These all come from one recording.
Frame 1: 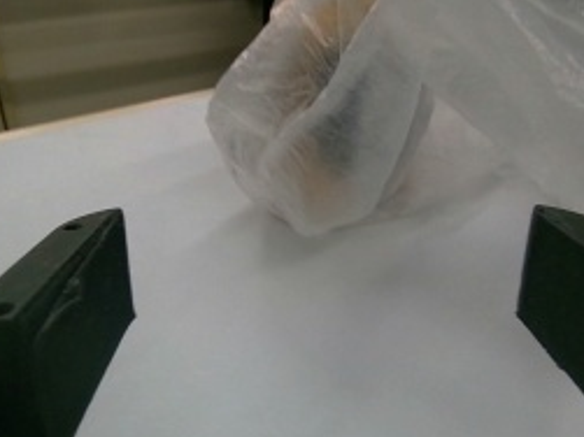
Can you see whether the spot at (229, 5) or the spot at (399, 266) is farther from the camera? spot at (229, 5)
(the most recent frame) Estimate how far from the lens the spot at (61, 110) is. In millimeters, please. 1560
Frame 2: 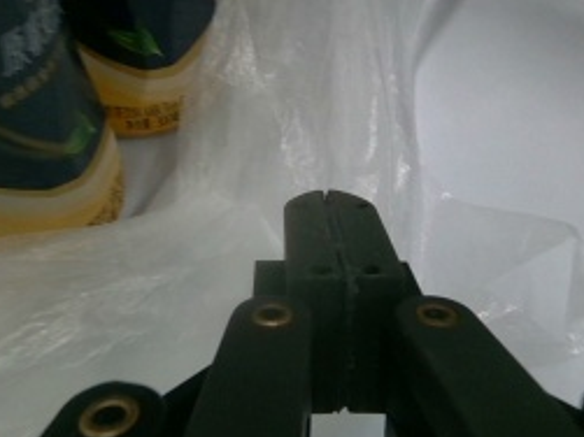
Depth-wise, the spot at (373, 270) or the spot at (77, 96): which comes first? spot at (373, 270)
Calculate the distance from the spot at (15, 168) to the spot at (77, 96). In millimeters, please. 22
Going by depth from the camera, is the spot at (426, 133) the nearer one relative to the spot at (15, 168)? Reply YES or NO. NO
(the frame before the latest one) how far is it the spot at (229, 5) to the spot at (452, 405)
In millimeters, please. 1956
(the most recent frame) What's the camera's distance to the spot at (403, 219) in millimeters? 164
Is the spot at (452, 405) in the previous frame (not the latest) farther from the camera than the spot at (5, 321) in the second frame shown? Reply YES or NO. YES
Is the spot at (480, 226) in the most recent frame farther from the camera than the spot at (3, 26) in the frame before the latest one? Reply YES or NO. NO
